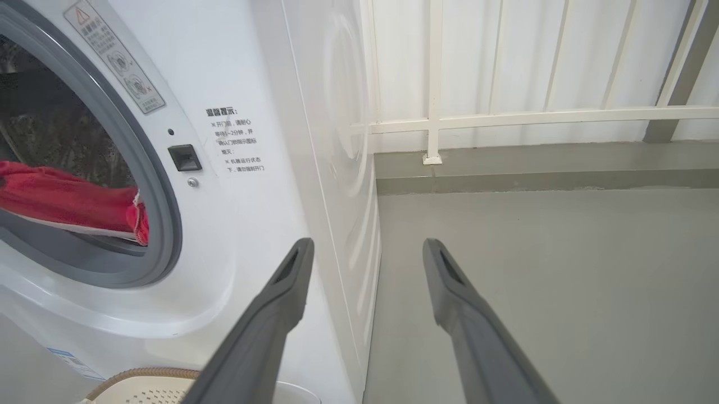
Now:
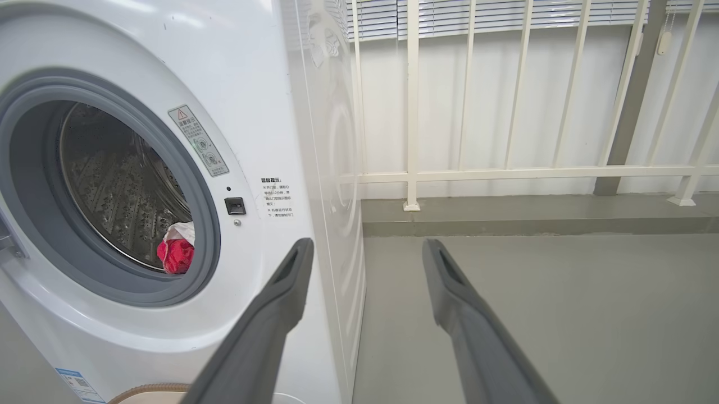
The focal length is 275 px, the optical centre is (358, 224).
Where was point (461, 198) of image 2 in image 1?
[488, 148]
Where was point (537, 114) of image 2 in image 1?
[587, 41]
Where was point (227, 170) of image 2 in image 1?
[162, 103]
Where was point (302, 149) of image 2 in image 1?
[265, 53]
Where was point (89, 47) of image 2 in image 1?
out of view
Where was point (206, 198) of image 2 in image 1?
[146, 148]
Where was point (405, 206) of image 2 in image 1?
[425, 159]
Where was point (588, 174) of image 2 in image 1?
[640, 117]
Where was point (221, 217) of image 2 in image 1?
[171, 175]
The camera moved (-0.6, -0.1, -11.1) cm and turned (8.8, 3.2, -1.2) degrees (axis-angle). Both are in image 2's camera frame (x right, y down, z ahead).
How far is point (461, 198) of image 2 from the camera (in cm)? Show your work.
In image 1: (488, 148)
Lens distortion: small
Corrected for the turn = (488, 148) rotated by (-8.8, -3.2, 1.2) degrees = (467, 196)
Disparity in x = 467 - 461 = 6 px, too small to triangulate
Estimated depth: about 140.9 cm
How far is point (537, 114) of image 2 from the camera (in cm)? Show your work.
In image 1: (587, 41)
Lens distortion: too large to triangulate
Estimated depth: about 116.5 cm
